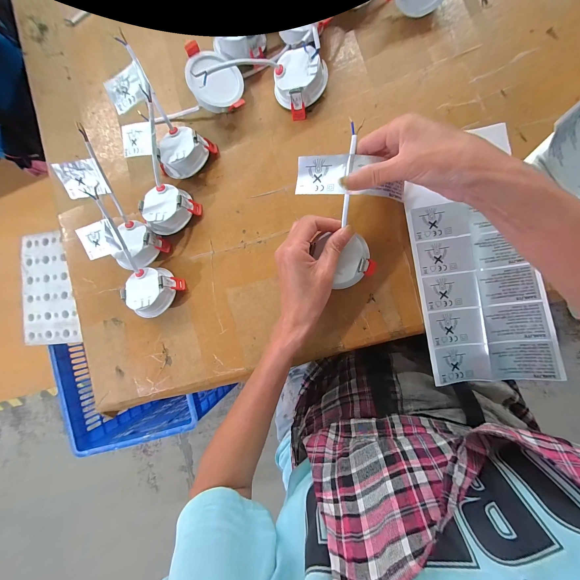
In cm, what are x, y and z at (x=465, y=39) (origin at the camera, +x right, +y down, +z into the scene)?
(21.8, -31.2, 30.7)

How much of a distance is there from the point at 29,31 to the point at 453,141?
0.703 meters

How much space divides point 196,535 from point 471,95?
548 millimetres

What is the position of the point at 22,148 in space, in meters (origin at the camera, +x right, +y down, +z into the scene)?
(-0.719, -0.379, 0.662)

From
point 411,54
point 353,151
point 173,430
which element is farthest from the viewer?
point 173,430

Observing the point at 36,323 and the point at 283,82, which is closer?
the point at 283,82

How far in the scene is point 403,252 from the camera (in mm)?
308

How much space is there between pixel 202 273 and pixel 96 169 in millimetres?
174

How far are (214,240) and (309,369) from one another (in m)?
0.260

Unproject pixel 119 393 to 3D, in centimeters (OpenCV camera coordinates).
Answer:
(-25.2, 15.3, 36.5)

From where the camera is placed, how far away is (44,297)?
2.767 feet

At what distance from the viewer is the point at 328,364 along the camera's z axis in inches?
16.86

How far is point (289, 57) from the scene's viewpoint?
0.313m

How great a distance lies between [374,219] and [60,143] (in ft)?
1.676

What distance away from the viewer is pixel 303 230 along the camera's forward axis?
244 mm

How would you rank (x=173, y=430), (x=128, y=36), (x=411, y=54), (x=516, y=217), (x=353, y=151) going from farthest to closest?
(x=173, y=430)
(x=128, y=36)
(x=411, y=54)
(x=353, y=151)
(x=516, y=217)

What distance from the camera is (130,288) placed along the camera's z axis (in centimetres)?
33.9

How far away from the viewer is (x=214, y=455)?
0.276 meters

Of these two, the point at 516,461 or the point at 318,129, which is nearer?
the point at 516,461

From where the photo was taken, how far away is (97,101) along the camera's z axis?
1.285ft

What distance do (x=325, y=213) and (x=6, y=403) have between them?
220.8 centimetres

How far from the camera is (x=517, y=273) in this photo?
0.923 feet

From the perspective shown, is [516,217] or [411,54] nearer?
[516,217]
